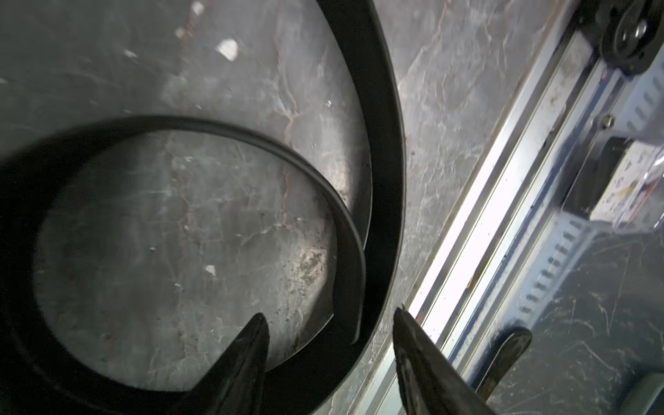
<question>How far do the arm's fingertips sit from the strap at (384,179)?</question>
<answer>About 7.4 cm</answer>
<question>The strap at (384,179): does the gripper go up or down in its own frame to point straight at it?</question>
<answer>Up</answer>
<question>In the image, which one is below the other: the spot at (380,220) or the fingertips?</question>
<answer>The fingertips</answer>
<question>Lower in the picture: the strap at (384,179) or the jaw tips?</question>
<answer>The jaw tips</answer>
